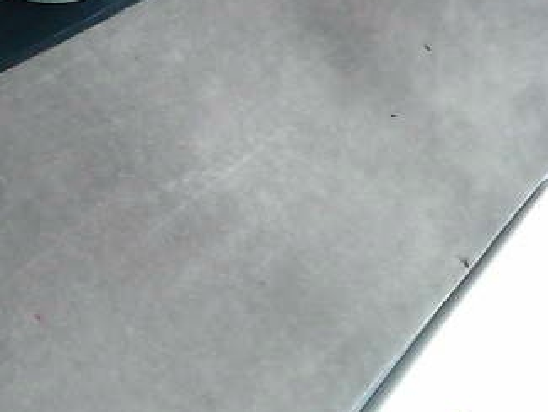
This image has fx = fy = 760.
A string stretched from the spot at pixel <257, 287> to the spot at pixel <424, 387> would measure 0.118 m.
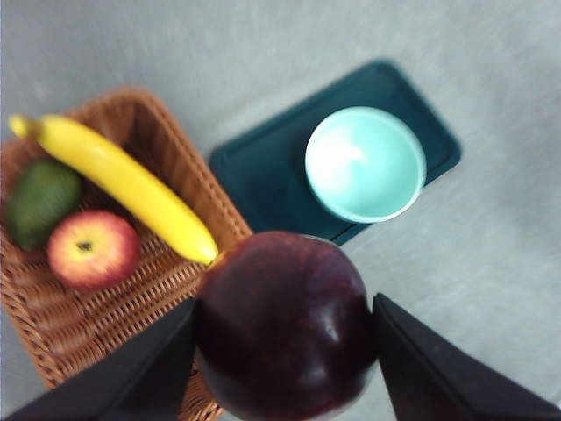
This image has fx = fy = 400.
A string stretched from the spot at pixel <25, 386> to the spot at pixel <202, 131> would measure 0.296 m.
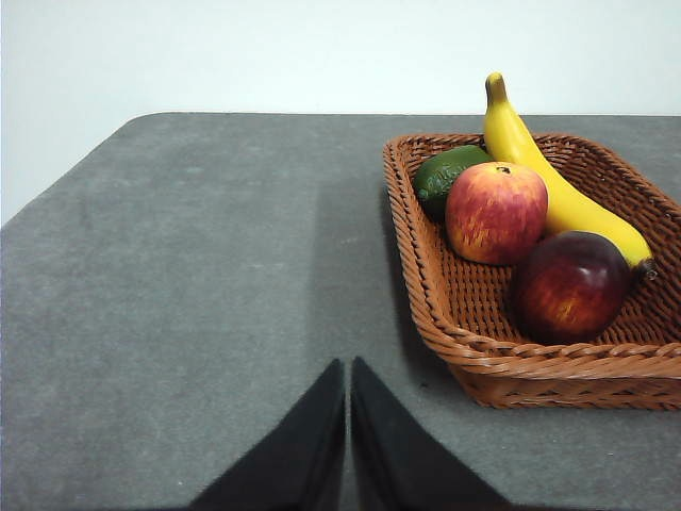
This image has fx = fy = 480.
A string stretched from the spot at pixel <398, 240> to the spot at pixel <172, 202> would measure 0.254 m.
